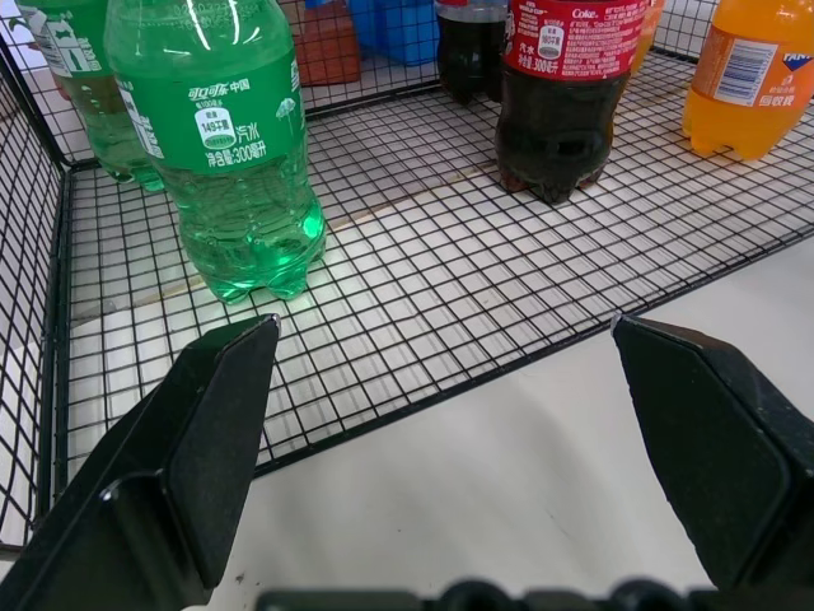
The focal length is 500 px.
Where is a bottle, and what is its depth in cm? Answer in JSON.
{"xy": [207, 75], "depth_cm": 16.0}
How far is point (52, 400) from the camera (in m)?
0.187
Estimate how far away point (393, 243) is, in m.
0.250
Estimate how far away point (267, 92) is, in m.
0.170
